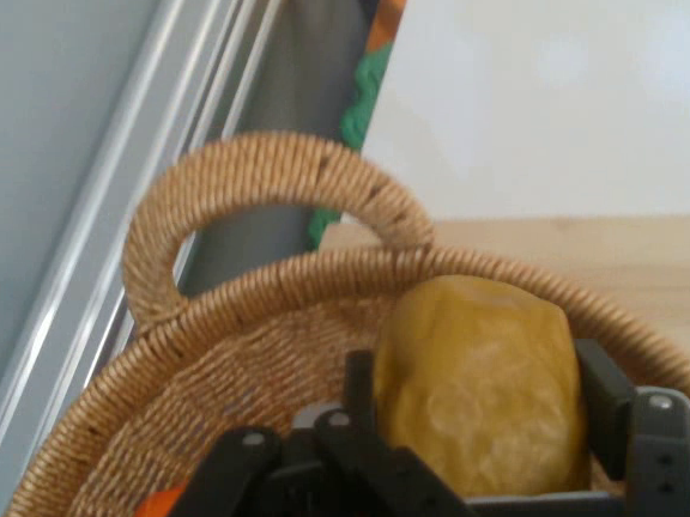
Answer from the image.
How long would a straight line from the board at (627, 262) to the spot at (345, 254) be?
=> ~122 mm.
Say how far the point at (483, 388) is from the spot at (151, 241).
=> ~123 mm.
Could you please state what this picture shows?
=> A black gripper is positioned around a rounded, brownish-yellow object in a woven basket with a looped handle.
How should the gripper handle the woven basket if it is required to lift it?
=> It should grasp the looped handle securely and lift slowly, keeping the basket level so that its contents do not spill.
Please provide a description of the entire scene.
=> A woven basket with a looped handle contains a rounded, mustard-coloured object, which sits between the dark jaws of a gripper, and a bright orange item is partly visible at the bottom edge. Behind the basket are a pale wooden surface and a large white panel, with green and orange material along the panel's edge. Grey metallic rails run along the left side.
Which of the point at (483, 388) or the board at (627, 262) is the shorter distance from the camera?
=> The point at (483, 388).
